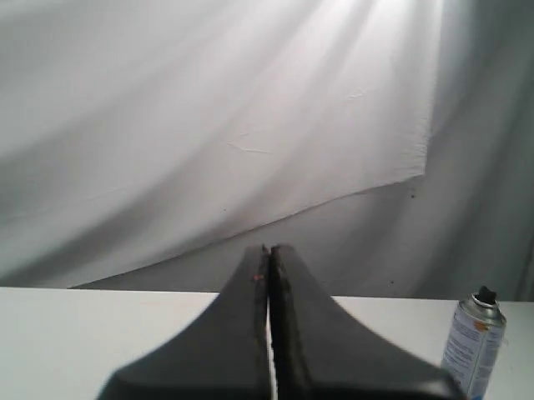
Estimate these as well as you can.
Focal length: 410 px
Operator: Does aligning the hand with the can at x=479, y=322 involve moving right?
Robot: Yes
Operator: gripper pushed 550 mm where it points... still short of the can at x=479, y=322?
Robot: No
